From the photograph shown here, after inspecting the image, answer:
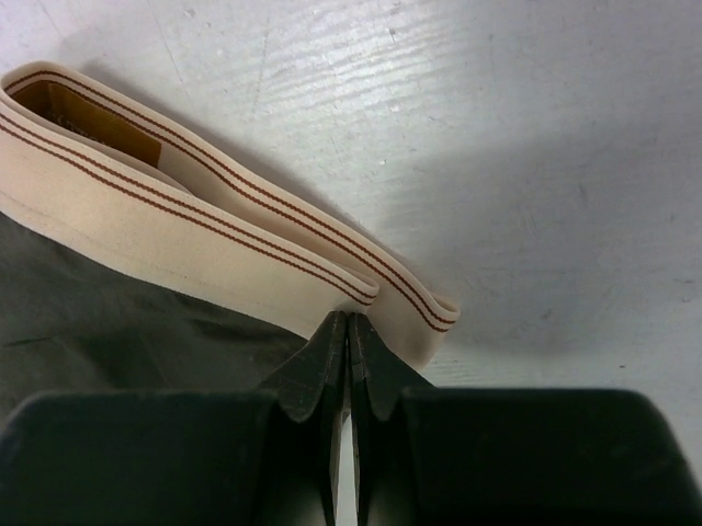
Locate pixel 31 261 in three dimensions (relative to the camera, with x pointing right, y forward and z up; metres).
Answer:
(-0.132, 0.178, 0.000)

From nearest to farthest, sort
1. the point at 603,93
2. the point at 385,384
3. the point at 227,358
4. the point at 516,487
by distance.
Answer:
the point at 516,487 → the point at 385,384 → the point at 603,93 → the point at 227,358

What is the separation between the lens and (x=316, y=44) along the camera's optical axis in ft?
0.395

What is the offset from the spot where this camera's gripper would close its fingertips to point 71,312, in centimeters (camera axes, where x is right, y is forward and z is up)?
(-11.9, 3.8, -0.4)

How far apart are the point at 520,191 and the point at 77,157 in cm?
13.1

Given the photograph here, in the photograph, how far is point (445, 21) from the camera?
109 millimetres

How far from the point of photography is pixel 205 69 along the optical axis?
5.22 inches

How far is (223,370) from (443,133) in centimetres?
13.2

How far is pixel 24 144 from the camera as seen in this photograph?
0.416 feet

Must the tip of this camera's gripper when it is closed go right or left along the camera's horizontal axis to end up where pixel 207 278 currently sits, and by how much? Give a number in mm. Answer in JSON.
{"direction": "left", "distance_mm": 45}

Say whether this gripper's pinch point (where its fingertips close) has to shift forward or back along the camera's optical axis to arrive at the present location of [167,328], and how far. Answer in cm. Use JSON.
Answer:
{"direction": "forward", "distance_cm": 3.1}

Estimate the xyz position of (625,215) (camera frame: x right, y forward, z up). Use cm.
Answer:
(7.5, 11.6, 1.3)

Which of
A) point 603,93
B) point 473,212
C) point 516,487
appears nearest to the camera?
point 516,487

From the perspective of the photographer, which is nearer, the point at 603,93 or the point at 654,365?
the point at 603,93

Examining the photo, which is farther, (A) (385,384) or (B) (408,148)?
(B) (408,148)

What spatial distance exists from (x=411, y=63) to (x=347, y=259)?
2.45 inches

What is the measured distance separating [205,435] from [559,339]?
0.131 meters

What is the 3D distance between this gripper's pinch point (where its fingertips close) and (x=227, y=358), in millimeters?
62

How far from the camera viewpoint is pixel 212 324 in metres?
0.174

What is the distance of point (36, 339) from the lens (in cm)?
19.9

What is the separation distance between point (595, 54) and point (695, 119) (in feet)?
0.095

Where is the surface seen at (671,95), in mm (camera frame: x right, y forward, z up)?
(77, 102, 40)

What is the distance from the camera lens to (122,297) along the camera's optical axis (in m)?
0.177

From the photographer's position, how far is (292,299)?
149mm

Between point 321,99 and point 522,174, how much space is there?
6.1 cm

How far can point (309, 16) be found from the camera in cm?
11.8

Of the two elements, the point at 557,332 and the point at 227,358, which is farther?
the point at 227,358
